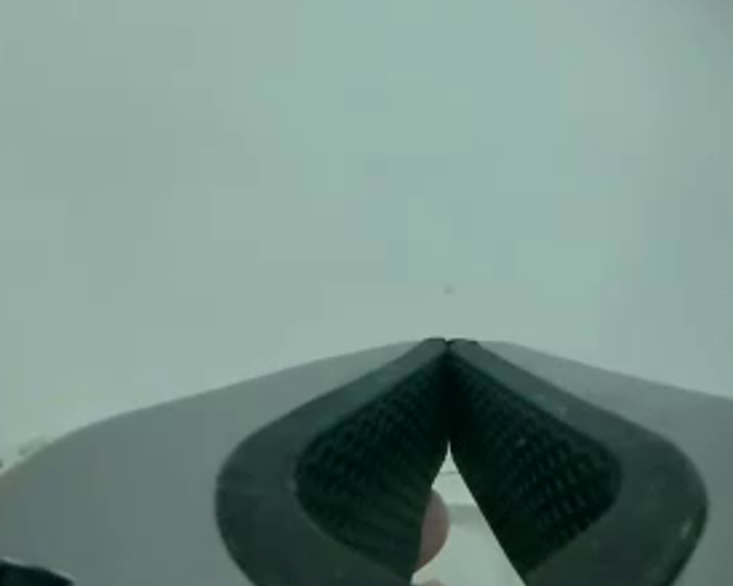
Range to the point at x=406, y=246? Approximately 80.3 cm.
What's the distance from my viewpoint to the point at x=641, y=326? Approximately 88.8 cm.
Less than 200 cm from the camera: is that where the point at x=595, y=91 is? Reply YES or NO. YES.
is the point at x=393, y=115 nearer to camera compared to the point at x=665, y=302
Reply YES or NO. YES.
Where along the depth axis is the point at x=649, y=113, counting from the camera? Approximately 81.3 cm.
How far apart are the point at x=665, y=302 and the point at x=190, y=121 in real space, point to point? Approximately 118.5 cm.
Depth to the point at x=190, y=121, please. Approximately 72.6 cm.
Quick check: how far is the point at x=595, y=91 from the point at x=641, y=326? Approximately 60.5 cm.
